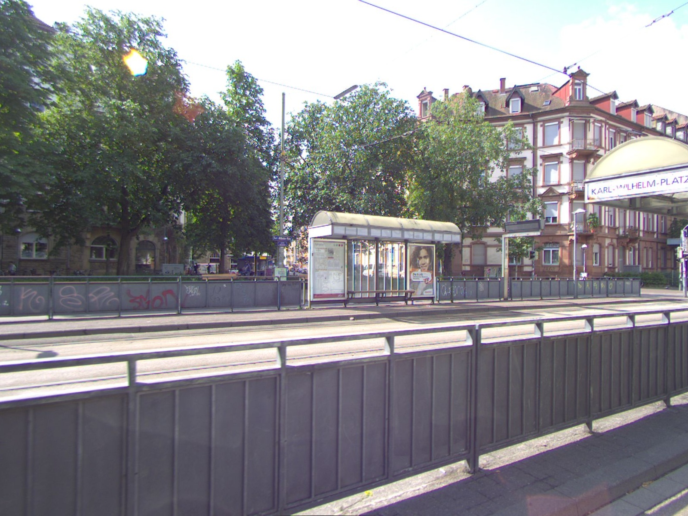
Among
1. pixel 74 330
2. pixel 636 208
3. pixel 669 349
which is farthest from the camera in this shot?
pixel 74 330

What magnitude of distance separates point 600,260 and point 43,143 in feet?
147

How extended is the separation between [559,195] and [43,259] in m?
44.5

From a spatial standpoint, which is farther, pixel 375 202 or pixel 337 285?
pixel 375 202

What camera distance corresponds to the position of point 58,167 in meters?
17.7

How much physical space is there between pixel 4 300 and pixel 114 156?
11008 mm

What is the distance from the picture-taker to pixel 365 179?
24097 mm

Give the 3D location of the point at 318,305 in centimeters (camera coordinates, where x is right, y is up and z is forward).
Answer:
(-80, -140, 1304)

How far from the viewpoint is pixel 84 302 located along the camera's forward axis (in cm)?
985

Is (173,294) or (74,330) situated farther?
(173,294)

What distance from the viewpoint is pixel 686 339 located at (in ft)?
15.7

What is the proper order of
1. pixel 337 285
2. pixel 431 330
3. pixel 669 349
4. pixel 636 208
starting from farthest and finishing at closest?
1. pixel 337 285
2. pixel 431 330
3. pixel 636 208
4. pixel 669 349

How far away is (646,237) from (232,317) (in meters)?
51.2

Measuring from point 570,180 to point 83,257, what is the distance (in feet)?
143

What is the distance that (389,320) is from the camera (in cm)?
1108

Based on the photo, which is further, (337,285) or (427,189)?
(427,189)

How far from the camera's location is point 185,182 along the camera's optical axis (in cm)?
2206

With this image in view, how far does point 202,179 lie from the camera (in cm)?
1892

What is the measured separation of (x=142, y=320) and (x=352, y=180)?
1624 centimetres

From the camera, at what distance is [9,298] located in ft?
29.8

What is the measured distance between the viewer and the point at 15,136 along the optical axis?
52.8 ft

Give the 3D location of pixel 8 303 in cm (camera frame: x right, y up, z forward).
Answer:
(-738, -97, 902)

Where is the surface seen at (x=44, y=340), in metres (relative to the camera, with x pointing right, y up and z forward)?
(-5.41, -1.44, 7.41)
